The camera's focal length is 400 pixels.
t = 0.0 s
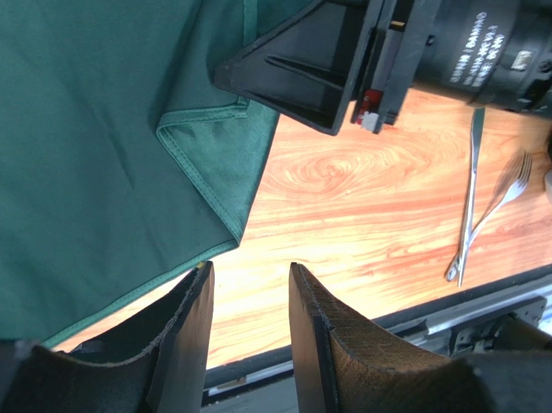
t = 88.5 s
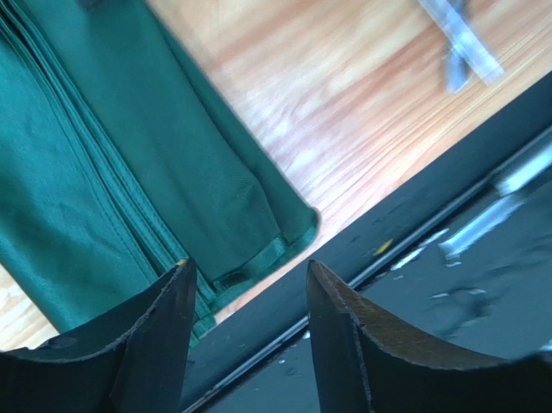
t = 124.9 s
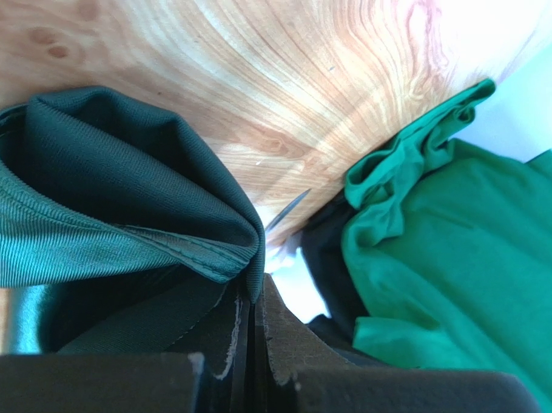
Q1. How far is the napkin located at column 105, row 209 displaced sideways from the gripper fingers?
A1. 0.039m to the left

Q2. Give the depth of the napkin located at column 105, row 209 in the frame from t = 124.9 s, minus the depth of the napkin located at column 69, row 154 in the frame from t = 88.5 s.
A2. -0.116m

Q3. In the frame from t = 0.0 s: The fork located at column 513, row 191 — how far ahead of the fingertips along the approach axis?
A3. 0.237m

